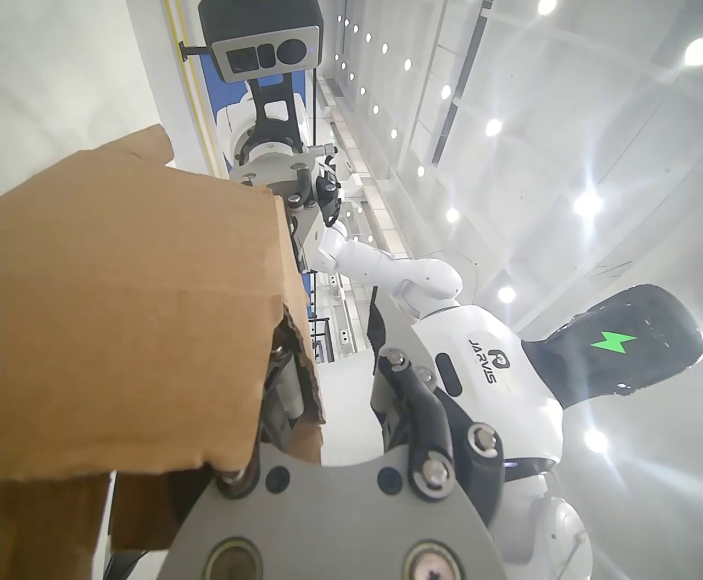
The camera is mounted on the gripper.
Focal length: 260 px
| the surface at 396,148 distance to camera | 255.2 inches. |
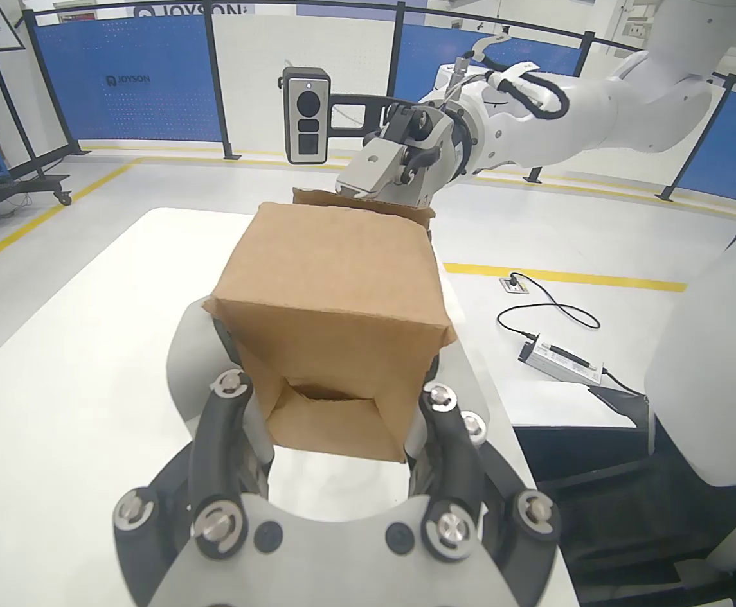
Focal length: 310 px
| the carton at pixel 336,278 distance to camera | 4.3 inches. |
